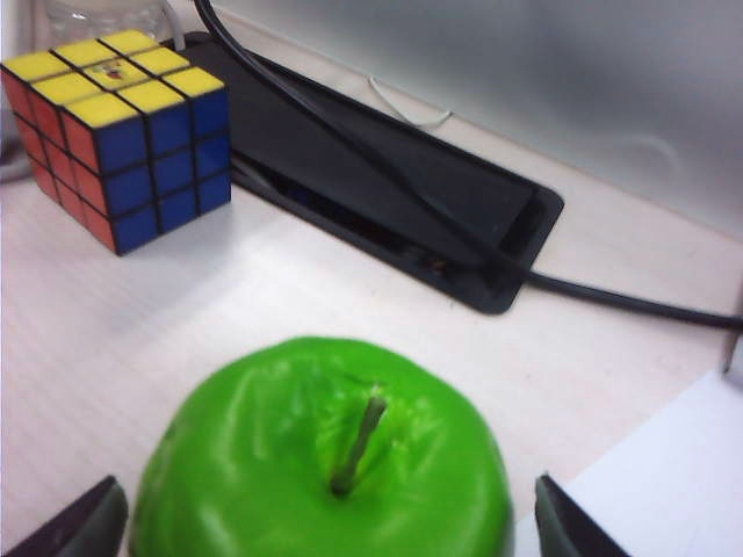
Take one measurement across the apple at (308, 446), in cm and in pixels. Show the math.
True size: about 6.8 cm
Endpoints: (157, 446), (497, 446)
Size in the image = 497 - 157 = 340 px
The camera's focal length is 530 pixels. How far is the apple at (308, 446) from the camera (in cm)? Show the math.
Depth = focal length * true size / size in the image = 530 * 6.8 / 340 = 10.6 cm
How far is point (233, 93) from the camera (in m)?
0.302
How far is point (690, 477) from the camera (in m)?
0.183
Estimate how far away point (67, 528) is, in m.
0.079
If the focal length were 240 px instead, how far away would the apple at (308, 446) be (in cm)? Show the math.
Depth = focal length * true size / size in the image = 240 * 6.8 / 340 = 4.8 cm
